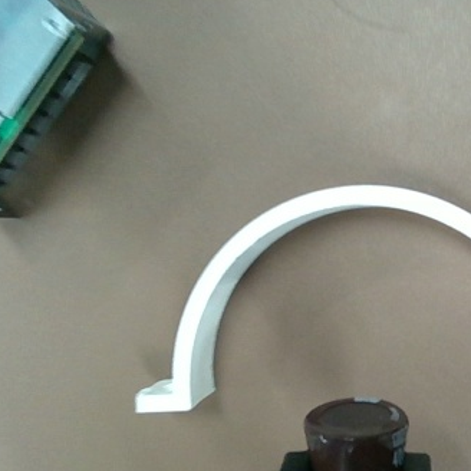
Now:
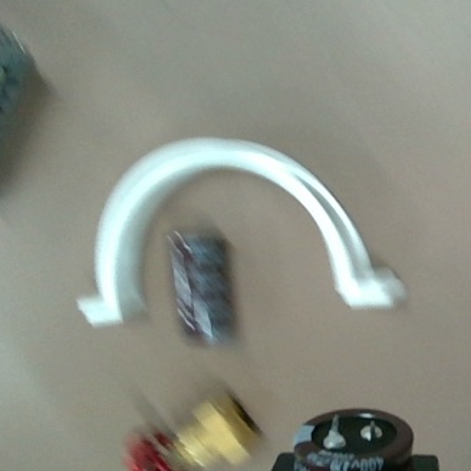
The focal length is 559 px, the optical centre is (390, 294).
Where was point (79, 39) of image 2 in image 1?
[186, 18]
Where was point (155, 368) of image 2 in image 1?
out of view
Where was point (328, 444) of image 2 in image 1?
moved
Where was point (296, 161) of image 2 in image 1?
out of view
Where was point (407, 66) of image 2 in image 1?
out of view
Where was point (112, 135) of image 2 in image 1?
[210, 152]
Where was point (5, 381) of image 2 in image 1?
out of view
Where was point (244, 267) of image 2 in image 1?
[378, 352]
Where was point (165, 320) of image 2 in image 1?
[244, 413]
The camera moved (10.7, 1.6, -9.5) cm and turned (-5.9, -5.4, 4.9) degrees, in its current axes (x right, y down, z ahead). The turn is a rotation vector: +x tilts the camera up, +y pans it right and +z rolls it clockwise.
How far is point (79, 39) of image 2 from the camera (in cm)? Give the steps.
Match in image 1: (186, 18)
Lens distortion: small
Corrected for the turn = (186, 18) rotated by (5.9, 5.4, -4.9) degrees = (209, -30)
Parallax in x = 209 - 79 = 130 px
Pixels from centre = 209 - 390 = -181 px
Depth = (focal length × move right - pixels from centre × move ahead) / parallax = (559 × 10.7 - (-181) × (-9.5)) / 130 = (5981.3 - 1719.5) / 130 = 4261.8 / 130 = 32.8 cm
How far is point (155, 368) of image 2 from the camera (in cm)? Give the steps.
Match in image 1: out of view, so can't triangulate
Depth ≈ 37.3 cm
